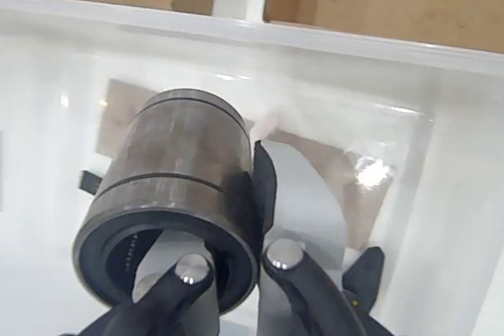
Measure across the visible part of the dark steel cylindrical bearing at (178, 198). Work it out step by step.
Actual size ≈ 4.6 cm
Edges: (98, 193), (253, 204)
Size in the image = √((253 - 98)² + (204 - 193)²) = 155 px
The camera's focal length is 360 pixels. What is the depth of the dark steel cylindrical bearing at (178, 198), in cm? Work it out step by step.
Depth = focal length × actual size / size in the image = 360 × 4.6 / 155 = 10.7 cm
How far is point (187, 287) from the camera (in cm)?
8.2
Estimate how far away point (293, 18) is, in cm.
22.7
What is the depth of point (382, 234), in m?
0.235
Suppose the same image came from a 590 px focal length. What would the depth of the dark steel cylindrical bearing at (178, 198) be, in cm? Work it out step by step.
Depth = focal length × actual size / size in the image = 590 × 4.6 / 155 = 17.5 cm
